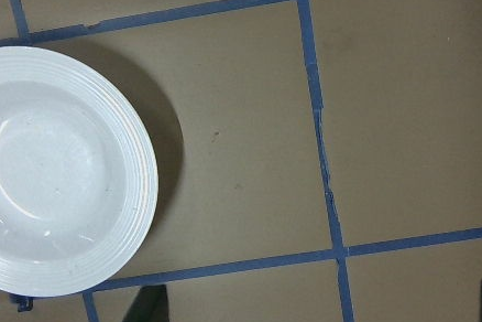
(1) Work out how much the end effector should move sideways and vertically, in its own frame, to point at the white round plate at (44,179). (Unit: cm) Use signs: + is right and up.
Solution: (-23.1, -3.5)
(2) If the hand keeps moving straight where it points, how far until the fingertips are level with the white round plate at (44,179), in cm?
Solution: 30.4
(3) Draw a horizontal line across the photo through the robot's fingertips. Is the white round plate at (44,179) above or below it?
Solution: above
